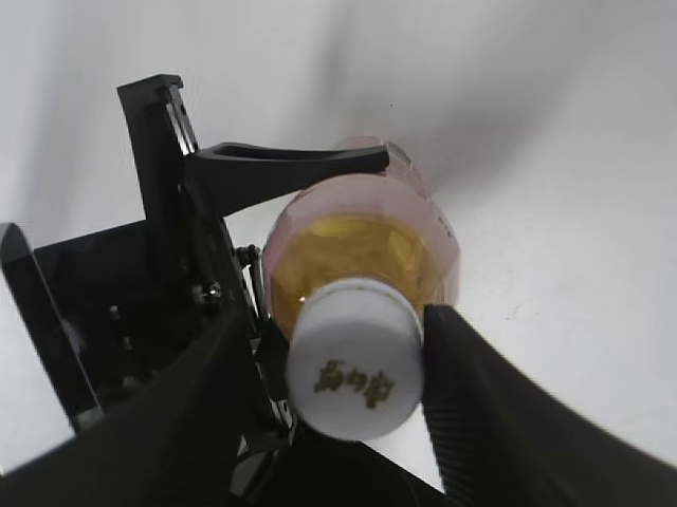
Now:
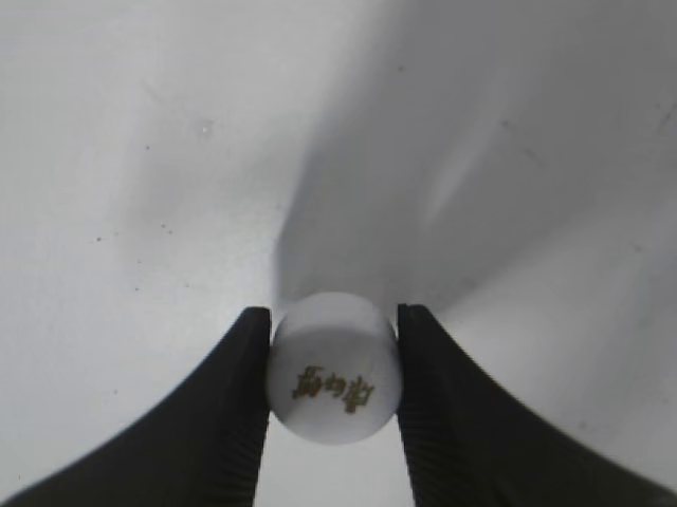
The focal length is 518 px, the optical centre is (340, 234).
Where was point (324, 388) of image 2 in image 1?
moved
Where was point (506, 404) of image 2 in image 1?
on the gripper
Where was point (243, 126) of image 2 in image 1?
out of view
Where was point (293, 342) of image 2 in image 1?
moved
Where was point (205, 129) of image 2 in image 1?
out of view
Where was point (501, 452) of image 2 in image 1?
on the gripper
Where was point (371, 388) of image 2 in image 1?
moved
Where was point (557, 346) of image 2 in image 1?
out of view
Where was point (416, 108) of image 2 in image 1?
out of view
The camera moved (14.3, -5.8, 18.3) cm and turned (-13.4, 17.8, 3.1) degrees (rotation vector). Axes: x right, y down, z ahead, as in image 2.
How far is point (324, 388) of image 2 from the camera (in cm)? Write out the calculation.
Same point in image 1: it moved, so can't triangulate
Estimated depth: about 10.4 cm
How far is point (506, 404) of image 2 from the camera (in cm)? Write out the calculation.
Same point in image 1: it moves with the camera, so can't triangulate
Estimated depth: about 7.8 cm
